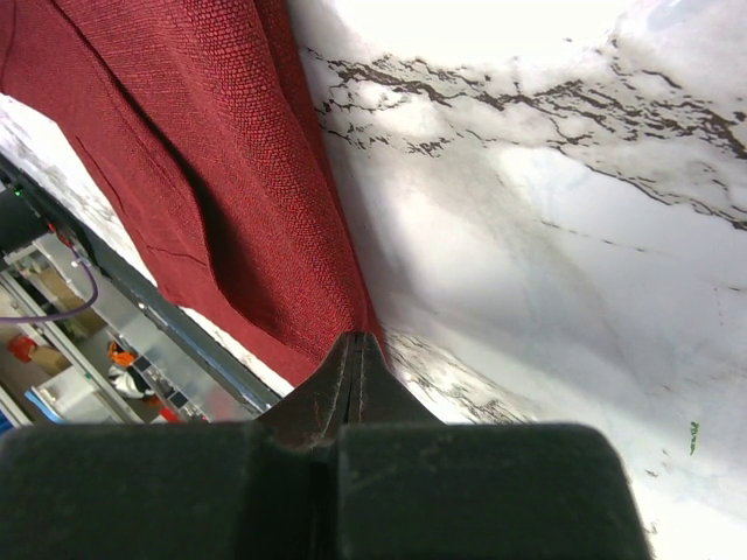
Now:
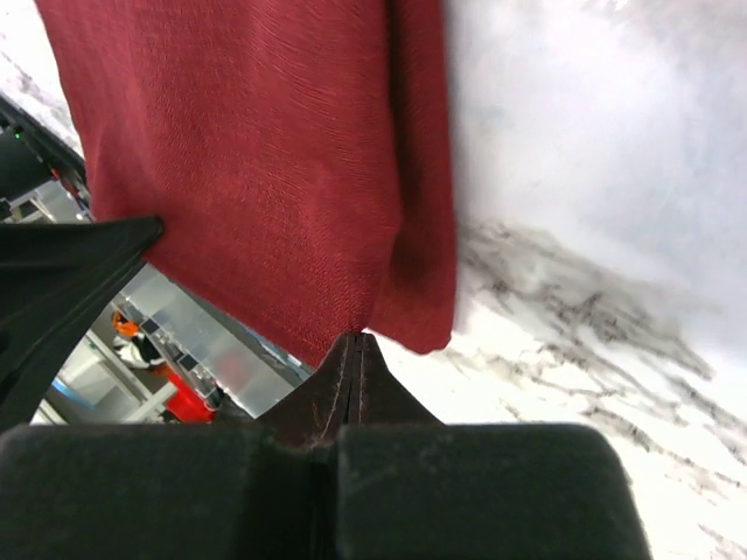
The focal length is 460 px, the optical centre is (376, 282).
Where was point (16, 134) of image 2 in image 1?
[17, 192]
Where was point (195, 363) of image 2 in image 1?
[185, 400]
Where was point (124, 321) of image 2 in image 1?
[120, 351]
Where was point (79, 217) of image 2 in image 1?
[74, 264]
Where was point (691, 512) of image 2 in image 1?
out of view
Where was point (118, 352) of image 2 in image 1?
[113, 382]
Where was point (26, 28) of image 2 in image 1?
[26, 114]
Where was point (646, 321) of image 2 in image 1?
hidden
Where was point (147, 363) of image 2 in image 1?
[142, 393]
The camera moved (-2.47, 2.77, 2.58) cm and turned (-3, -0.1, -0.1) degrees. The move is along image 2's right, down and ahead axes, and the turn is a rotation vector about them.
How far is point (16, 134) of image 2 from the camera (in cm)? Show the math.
In image 1: (17, 192)
Lens distortion: small
Without the rotation = (17, 192) rotated by (3, 0.1, 0.1) degrees = (14, 166)
Parallax in y = 166 - 134 = 32 px
Pixels from centre = 166 - 282 = -116 px
Depth = (focal length * move down - pixels from centre * move ahead) / parallax = (460 * 2.77 - (-116) * 2.58) / 32 = (1274.2 - (-299.28)) / 32 = 1573.48 / 32 = 49.2 cm
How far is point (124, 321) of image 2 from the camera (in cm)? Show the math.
In image 1: (120, 351)
Lens distortion: small
Without the rotation = (120, 351) rotated by (3, 0.1, 0.1) degrees = (123, 326)
Parallax in y = 326 - 321 = 5 px, too small to triangulate
Depth by eye: about 219.8 cm
